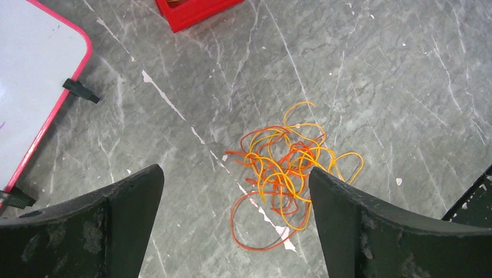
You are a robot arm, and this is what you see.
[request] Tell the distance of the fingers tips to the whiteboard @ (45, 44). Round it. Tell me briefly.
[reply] Straight-line range from the fingertips to the whiteboard @ (45, 44): 30 cm.
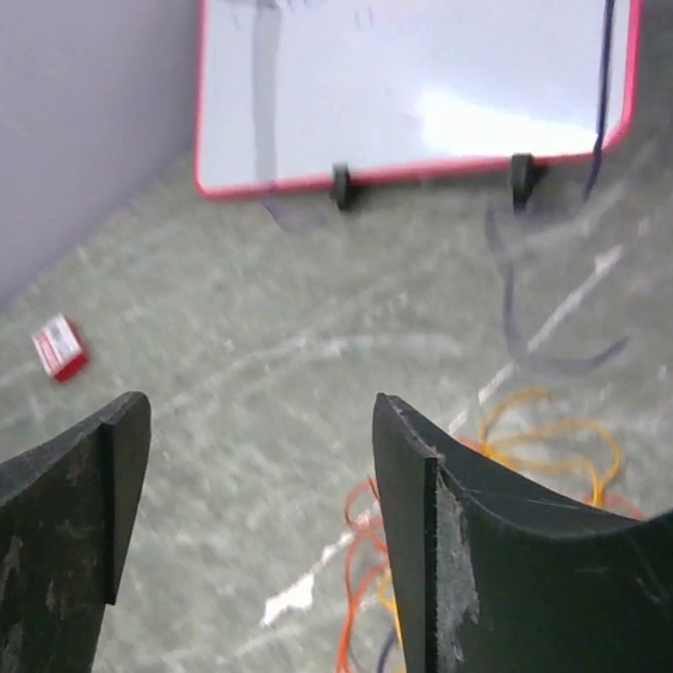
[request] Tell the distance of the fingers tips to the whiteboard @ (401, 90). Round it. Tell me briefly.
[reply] Straight-line range from the fingertips to the whiteboard @ (401, 90): 42 cm.
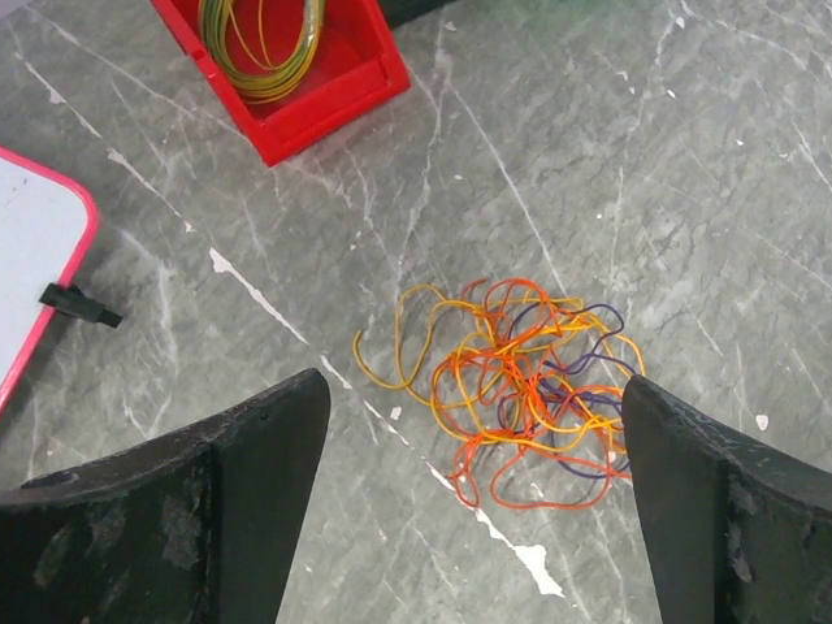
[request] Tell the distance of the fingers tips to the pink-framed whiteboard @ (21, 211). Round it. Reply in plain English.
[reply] Straight-line range from the fingertips to the pink-framed whiteboard @ (21, 211): 33 cm.
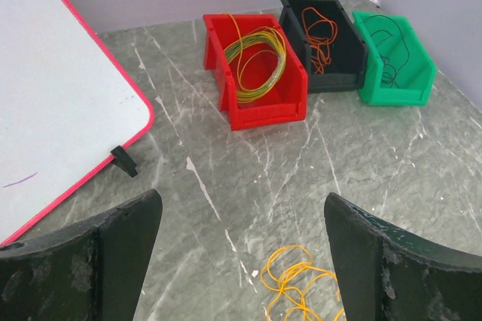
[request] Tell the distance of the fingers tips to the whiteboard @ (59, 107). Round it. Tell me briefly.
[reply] Straight-line range from the fingertips to the whiteboard @ (59, 107): 26 cm.
